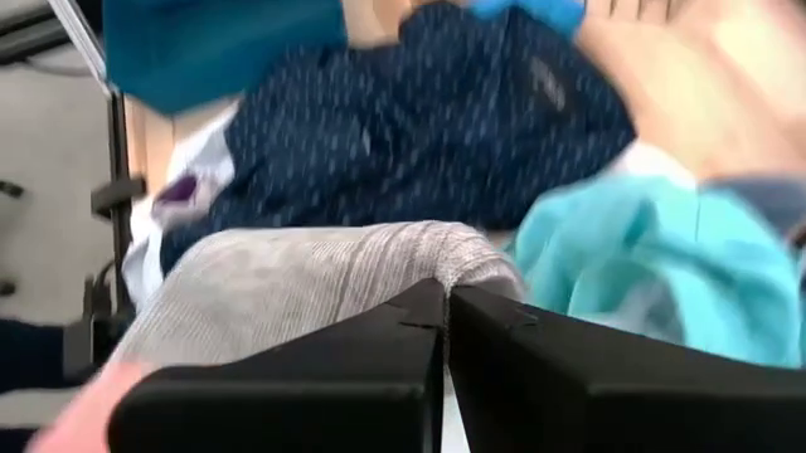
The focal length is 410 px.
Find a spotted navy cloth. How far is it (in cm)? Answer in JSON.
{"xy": [435, 126], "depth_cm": 32.5}
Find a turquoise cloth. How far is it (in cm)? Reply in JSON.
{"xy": [627, 243], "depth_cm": 22.8}
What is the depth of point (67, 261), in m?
1.425
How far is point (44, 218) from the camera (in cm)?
150.2
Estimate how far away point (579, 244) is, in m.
0.253
